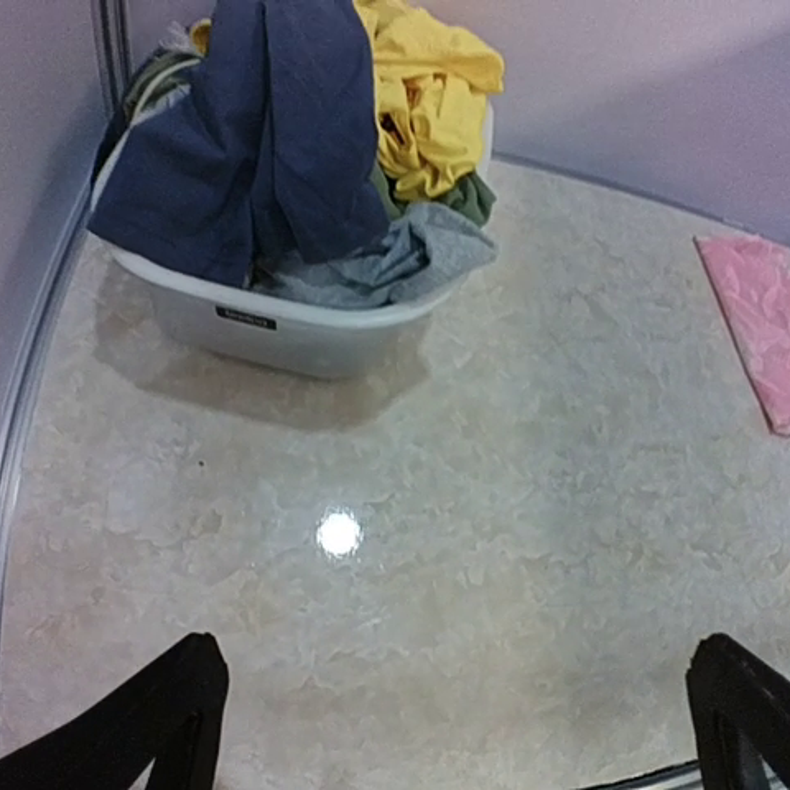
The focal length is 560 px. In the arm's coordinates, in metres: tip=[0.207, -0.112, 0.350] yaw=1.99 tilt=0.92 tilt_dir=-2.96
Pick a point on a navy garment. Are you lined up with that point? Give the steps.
Navy garment: pixel (252, 168)
Going straight down, the gripper lands at: (320, 642)
Gap right in the picture ~ -0.090 m
Gap up in the picture ~ 0.283 m
Picture right, in the arm's axes = (cos(yaw), sin(yaw)) = (cos(1.99), sin(1.99)) = (-0.407, 0.913)
Picture up, in the arm's axes = (-sin(yaw), cos(yaw)) = (-0.913, -0.407)
Move = gap right * picture right + gap up * picture up = -0.090 * (-0.407, 0.913) + 0.283 * (-0.913, -0.407) = (-0.222, -0.197) m
New position = tip + move = (0.207, -0.112) + (-0.222, -0.197) = (-0.015, -0.309) m
Length of the move = sqrt((-0.222)**2 + (-0.197)**2) = 0.297 m
Lined up (within 0.02 m)? 0.297 >= 0.02, so no
